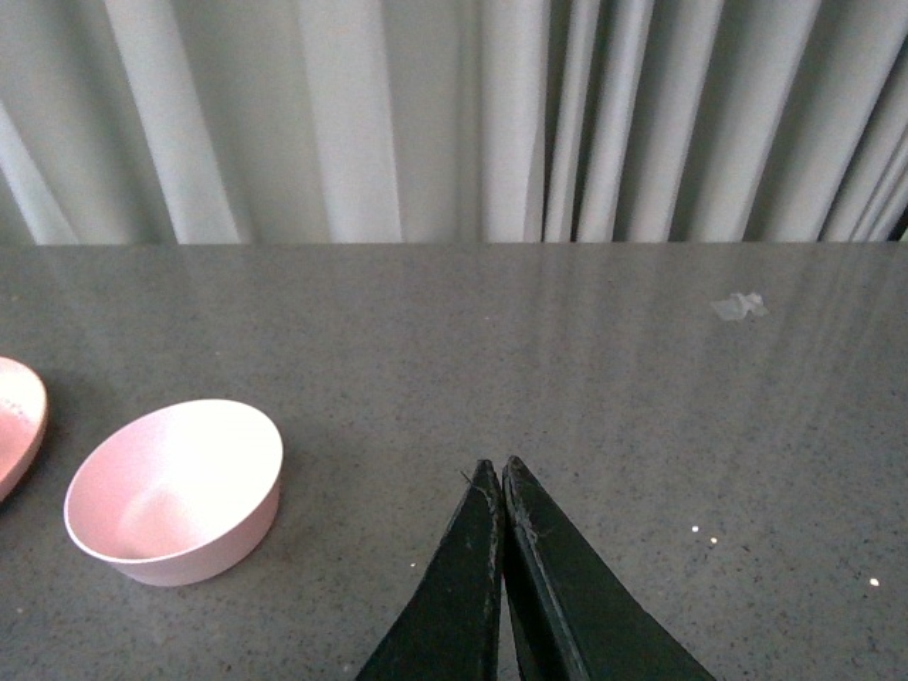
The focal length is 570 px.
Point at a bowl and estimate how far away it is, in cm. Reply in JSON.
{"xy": [172, 502], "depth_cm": 35.6}
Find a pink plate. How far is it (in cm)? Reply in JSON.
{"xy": [23, 397], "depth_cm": 41.8}
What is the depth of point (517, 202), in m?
0.641
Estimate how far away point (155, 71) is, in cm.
54.8
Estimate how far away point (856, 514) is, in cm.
35.1
